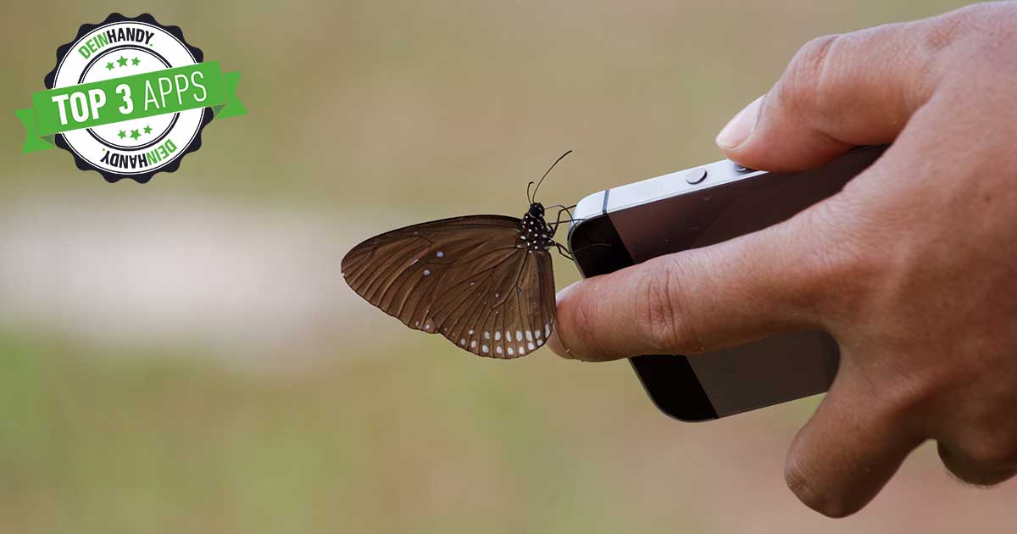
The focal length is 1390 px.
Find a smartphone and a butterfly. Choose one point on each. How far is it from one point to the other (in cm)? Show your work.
Smartphone: at (706, 225), depth ~ 32.4 cm
Butterfly: at (466, 276), depth ~ 33.9 cm
Gap in the image plane ~ 5.8 cm
Depth gap = 33.9 - 32.4 = 1.5 cm
Total distance = sqrt(gap in the image plane**2 + depth gap**2) = sqrt(5.8**2 + 1.5**2) = 6.0 cm
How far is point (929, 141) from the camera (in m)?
0.274
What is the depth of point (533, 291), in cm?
33.3
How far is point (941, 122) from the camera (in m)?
0.274
